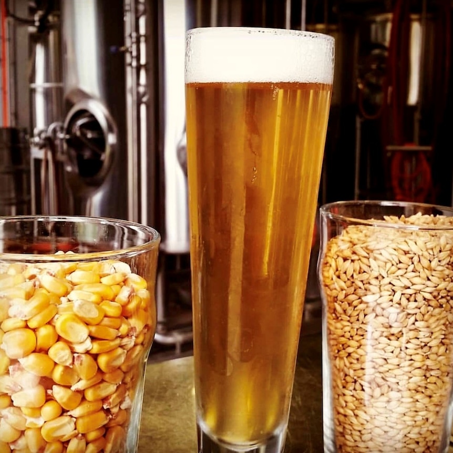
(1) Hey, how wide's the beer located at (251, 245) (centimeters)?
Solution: Roughly 5.0cm
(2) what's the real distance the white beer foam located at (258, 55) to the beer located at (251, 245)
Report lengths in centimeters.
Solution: Roughly 7.8cm
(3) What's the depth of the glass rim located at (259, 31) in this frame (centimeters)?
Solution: Roughly 37.9cm
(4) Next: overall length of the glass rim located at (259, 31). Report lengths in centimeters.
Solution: Roughly 6.0cm
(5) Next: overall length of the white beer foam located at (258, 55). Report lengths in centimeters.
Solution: Roughly 6.0cm
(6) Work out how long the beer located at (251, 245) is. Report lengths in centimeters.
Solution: Roughly 15.5cm
